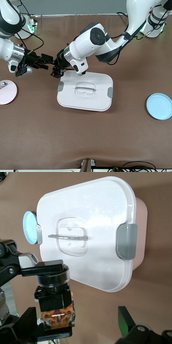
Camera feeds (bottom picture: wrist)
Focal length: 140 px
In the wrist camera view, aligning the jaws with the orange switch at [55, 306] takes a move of 20 millimeters to the left and 17 millimeters up.
